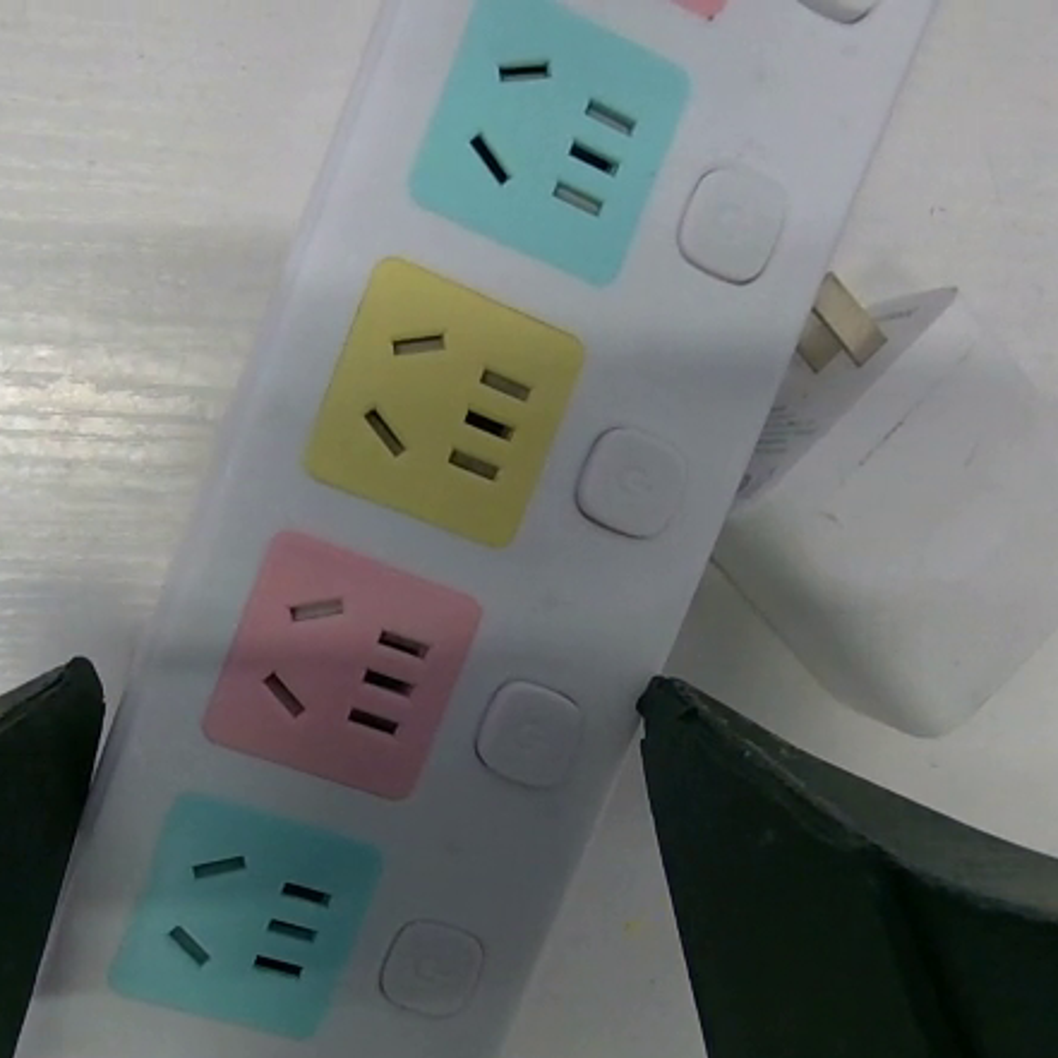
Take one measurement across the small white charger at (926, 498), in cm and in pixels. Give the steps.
Physical size ≈ 5.7 cm
Endpoints: (779, 634), (1040, 394)
Size in the image = sqrt((1040 - 779)^2 + (634 - 394)^2) = 355 px
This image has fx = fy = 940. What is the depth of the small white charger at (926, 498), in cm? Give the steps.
Distance = focal length * physical size / size in the image = 940 * 5.7 / 355 = 15.1 cm
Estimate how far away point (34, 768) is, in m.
0.12
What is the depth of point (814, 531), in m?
0.15
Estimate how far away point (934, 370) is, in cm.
14.8
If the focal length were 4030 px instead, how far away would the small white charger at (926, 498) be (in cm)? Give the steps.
Distance = focal length * physical size / size in the image = 4030 * 5.7 / 355 = 64.7 cm
